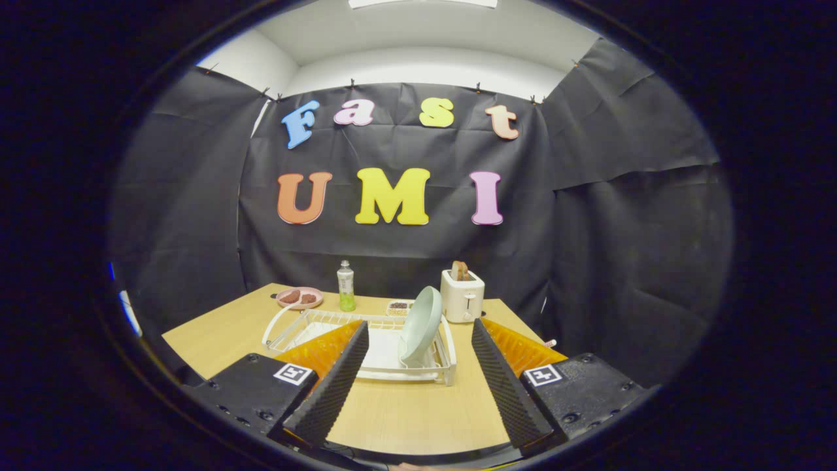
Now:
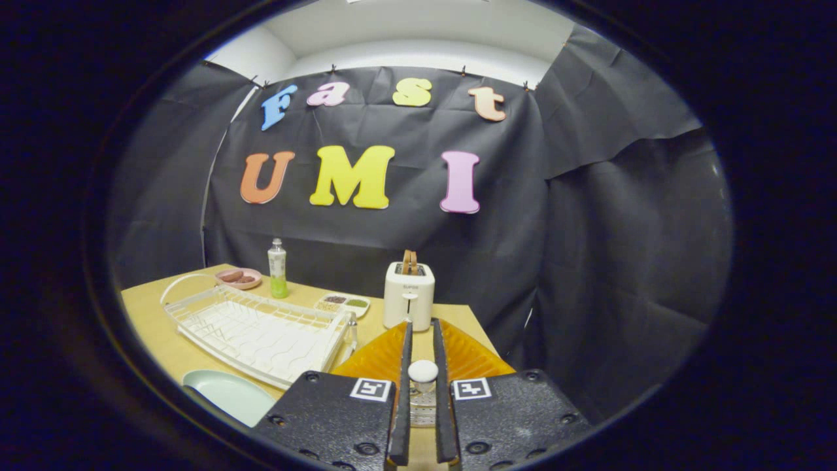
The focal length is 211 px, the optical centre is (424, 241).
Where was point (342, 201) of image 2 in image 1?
[387, 220]
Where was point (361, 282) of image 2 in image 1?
[411, 288]
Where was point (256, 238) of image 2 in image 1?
[302, 257]
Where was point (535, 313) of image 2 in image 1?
[549, 301]
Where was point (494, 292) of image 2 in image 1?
[516, 286]
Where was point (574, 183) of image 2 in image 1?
[577, 194]
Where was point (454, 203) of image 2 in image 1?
[483, 216]
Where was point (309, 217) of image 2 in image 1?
[356, 235]
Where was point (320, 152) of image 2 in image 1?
[360, 173]
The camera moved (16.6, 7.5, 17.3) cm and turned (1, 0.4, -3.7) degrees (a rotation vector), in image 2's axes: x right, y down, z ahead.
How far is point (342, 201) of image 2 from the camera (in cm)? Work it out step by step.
In image 1: (387, 220)
Lens distortion: too large to triangulate
Estimated depth ~ 82.1 cm
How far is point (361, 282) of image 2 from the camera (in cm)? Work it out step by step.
In image 1: (411, 288)
Lens distortion: too large to triangulate
Estimated depth ~ 82.3 cm
